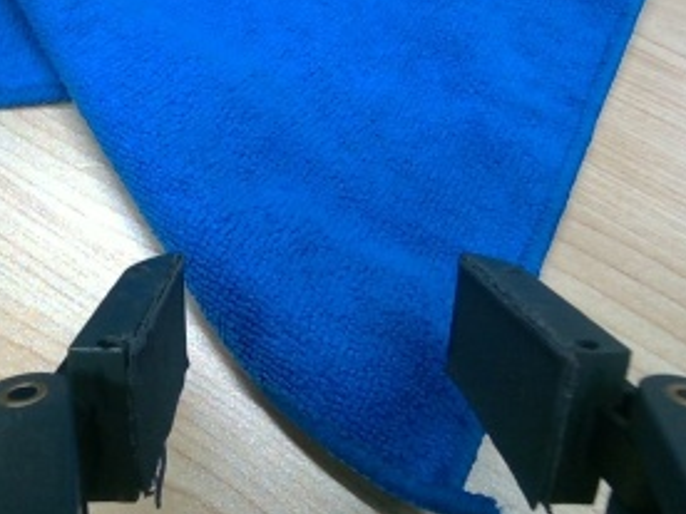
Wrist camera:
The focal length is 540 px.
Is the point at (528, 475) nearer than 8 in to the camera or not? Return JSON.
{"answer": true}
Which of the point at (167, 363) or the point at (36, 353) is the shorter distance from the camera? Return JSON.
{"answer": "point at (167, 363)"}
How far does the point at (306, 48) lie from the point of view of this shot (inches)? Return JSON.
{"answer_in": 6.7}
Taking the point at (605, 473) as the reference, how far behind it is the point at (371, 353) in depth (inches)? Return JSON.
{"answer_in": 1.4}
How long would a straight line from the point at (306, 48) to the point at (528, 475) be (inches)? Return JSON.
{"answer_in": 5.5}
